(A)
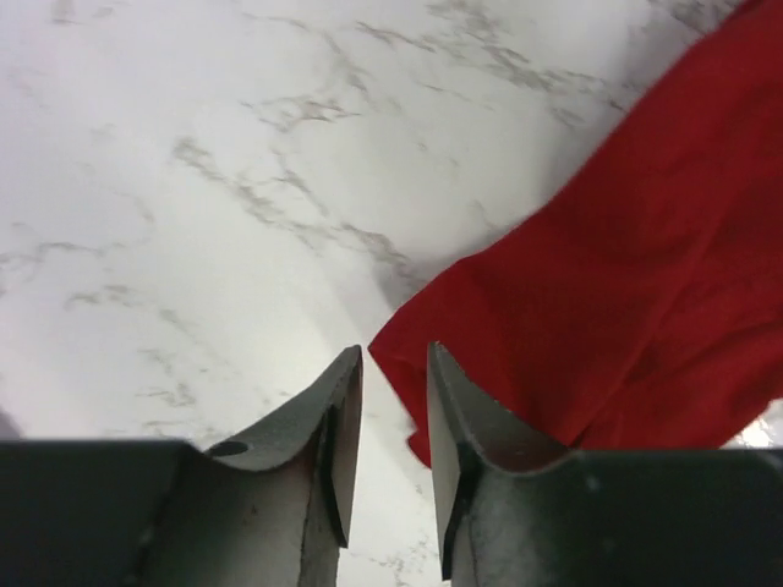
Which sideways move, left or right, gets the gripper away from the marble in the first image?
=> Right
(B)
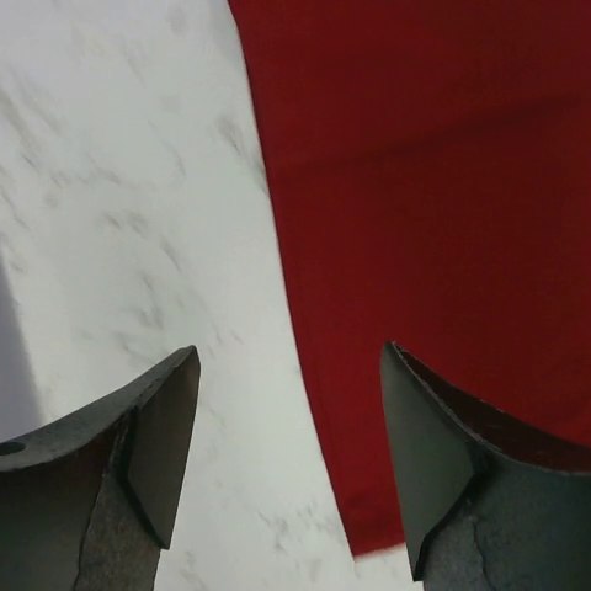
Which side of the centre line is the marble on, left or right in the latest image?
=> Left
